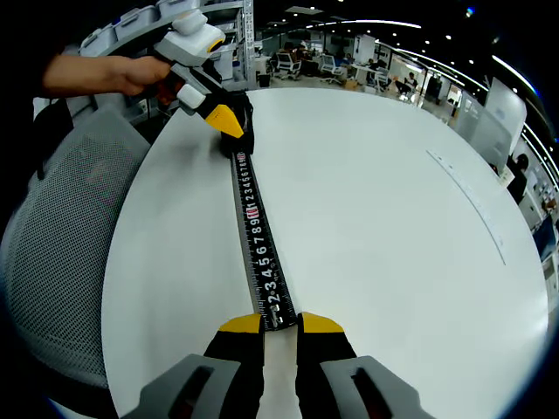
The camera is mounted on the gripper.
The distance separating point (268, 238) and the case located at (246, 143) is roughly 15 centimeters.
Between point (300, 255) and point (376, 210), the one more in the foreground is point (300, 255).
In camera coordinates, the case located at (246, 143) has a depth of 23 centimeters.
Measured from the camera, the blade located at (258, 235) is 16 centimeters away.
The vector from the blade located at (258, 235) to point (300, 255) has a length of 4 centimeters.
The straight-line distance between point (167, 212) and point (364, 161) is 28 centimeters.
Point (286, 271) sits 15 centimeters from the camera.
